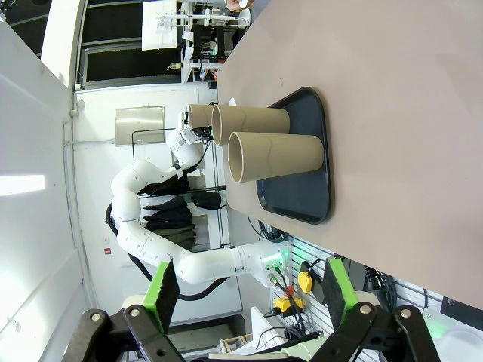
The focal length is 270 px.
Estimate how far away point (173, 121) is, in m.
4.064
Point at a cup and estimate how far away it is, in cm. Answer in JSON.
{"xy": [259, 156], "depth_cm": 42.8}
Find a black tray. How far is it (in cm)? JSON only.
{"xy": [299, 196], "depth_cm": 58.5}
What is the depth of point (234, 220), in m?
4.084
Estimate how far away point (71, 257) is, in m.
3.067
